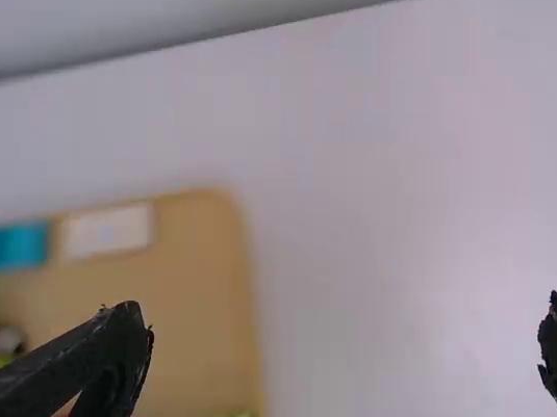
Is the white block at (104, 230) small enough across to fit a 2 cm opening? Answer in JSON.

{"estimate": false}

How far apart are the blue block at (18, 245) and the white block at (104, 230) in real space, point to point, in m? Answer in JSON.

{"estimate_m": 0.060}

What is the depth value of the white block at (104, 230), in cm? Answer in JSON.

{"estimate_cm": 30.6}

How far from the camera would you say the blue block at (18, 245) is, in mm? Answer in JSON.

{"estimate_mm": 297}

